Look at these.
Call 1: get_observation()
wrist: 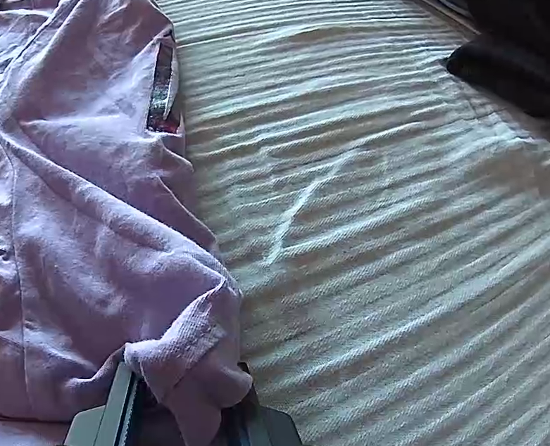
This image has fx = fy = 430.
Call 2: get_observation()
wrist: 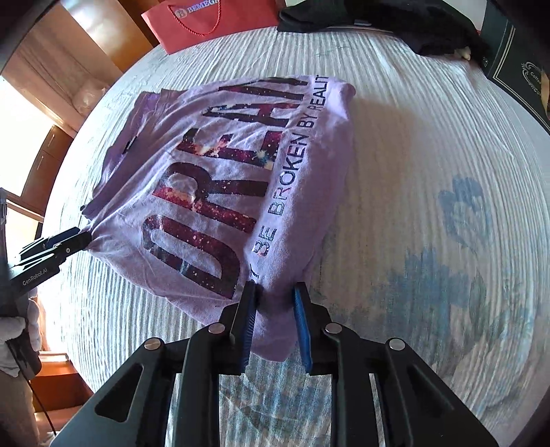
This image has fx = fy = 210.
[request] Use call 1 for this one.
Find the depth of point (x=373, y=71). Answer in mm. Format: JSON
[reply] {"estimate_mm": 248}
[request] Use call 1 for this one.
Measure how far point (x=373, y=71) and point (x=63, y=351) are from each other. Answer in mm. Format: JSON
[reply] {"estimate_mm": 224}
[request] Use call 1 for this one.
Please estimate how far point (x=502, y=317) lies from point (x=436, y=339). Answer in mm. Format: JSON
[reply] {"estimate_mm": 34}
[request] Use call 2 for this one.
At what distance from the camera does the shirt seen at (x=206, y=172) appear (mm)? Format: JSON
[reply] {"estimate_mm": 136}
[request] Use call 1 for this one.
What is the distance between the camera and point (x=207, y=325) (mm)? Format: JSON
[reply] {"estimate_mm": 101}
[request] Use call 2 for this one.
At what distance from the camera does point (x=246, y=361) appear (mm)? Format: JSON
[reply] {"estimate_mm": 72}
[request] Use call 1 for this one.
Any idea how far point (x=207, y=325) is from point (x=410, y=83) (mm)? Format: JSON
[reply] {"estimate_mm": 205}
